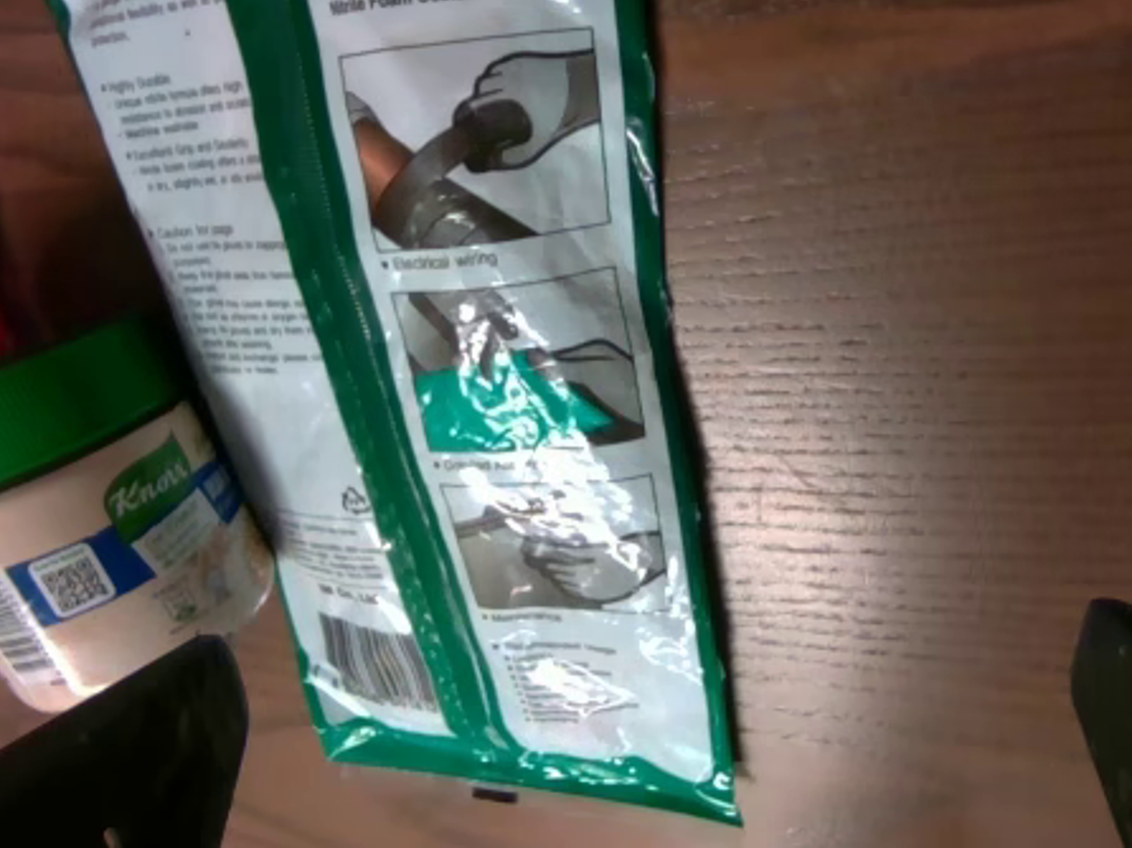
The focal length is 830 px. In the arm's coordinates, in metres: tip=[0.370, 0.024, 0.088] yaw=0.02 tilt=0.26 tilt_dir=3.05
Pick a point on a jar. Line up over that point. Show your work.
Jar: at (49, 470)
Going straight down, the gripper lands at: (753, 374)
Error right in the picture ≈ -0.149 m
Error up in the picture ≈ -0.019 m
Picture right, in the arm's axes = (cos(yaw), sin(yaw)) = (cos(0.02), sin(0.02)) = (1.000, 0.020)
Picture up, in the arm's axes = (-sin(yaw), cos(yaw)) = (-0.020, 1.000)
Move = error right * picture right + error up * picture up = -0.149 * (1.000, 0.020) + (-0.019) * (-0.020, 1.000) = (-0.149, -0.022) m
New position = tip + move = (0.370, 0.024) + (-0.149, -0.022) = (0.221, 0.002) m
Distance to move = sqrt((-0.149)^2 + (-0.022)^2) = 0.151 m
Lined up already (within 0.02 m)? 0.151 >= 0.02, so no
